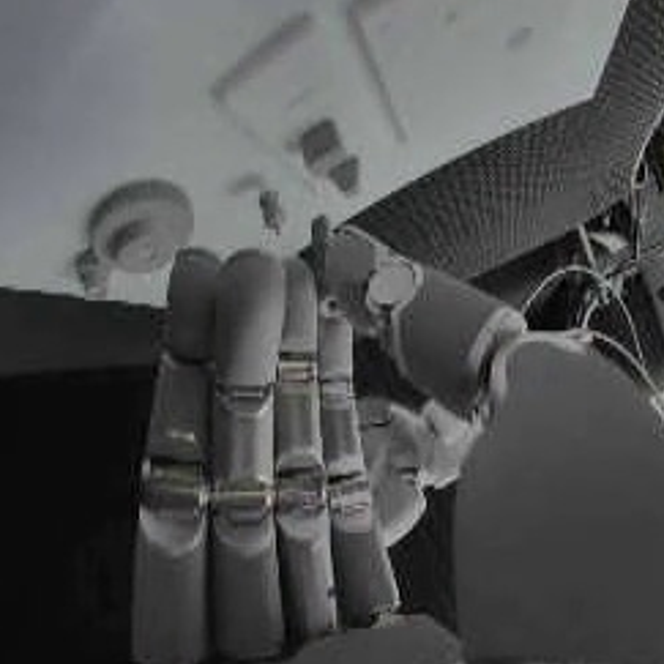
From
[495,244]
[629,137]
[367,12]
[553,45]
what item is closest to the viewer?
[367,12]

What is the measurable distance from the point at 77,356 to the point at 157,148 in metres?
0.218

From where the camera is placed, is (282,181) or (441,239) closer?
(282,181)

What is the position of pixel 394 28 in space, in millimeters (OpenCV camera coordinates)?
(25, -117, 157)

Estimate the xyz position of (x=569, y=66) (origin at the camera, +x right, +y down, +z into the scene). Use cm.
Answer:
(15.2, -15.5, 19.9)

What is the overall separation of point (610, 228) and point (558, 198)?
5.283ft

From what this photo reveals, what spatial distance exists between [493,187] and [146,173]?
319 millimetres

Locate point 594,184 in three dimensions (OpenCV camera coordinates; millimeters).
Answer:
(356, -183, 424)

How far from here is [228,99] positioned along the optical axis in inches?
6.52

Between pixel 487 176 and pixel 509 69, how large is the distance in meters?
0.144

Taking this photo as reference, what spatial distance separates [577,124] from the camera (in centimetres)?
27.9

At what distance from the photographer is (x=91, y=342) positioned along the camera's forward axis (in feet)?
1.001

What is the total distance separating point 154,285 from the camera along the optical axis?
10.80 inches

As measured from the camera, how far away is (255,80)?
0.162 metres

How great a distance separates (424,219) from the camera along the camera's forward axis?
37.9 cm

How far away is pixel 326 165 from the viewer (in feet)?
0.655

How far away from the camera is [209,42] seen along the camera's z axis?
0.446 ft

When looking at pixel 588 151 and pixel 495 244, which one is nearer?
pixel 588 151

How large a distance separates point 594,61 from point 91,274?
348 mm

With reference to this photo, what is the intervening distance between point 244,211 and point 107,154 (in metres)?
0.101

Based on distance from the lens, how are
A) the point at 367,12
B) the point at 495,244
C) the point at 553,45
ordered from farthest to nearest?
the point at 495,244, the point at 553,45, the point at 367,12

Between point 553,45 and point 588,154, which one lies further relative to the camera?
point 588,154

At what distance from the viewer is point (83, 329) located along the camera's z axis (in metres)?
0.281
